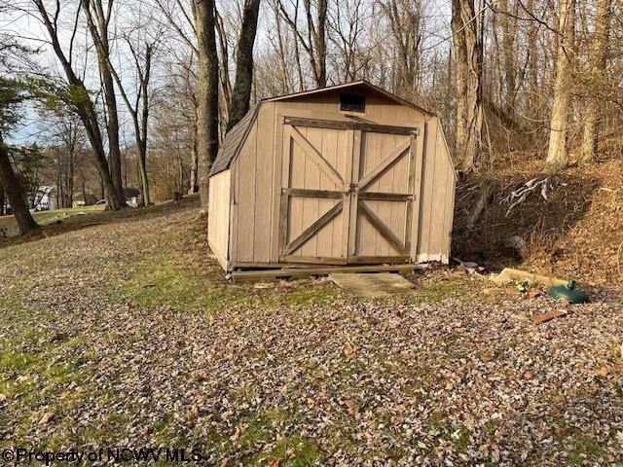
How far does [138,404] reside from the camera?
3.15m

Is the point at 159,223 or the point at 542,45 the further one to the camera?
the point at 159,223

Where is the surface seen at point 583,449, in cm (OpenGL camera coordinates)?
(158, -125, -254)

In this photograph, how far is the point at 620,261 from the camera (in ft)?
24.2

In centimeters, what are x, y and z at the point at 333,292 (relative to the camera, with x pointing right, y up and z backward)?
(31, -84, -627)

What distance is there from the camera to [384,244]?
747 cm

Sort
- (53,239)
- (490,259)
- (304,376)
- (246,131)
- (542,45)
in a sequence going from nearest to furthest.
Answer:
(304,376)
(246,131)
(490,259)
(542,45)
(53,239)

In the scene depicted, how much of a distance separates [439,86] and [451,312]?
15.7 metres

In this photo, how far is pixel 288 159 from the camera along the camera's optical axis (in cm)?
695

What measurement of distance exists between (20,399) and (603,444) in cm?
397

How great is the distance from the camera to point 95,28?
68.4ft

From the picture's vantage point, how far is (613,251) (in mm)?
7727

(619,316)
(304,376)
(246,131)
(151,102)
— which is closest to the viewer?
(304,376)

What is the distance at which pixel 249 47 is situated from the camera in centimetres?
1142

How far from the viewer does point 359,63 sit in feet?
75.4

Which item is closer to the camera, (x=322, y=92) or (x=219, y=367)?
(x=219, y=367)

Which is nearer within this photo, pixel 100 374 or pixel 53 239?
pixel 100 374

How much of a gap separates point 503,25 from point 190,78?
21.5 metres

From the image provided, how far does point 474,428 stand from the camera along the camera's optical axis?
9.04ft

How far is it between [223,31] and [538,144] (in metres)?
16.1

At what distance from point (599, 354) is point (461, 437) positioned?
191cm

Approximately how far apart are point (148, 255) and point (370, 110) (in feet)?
18.4

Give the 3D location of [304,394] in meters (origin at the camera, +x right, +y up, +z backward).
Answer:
(-0.05, -1.19, -3.24)
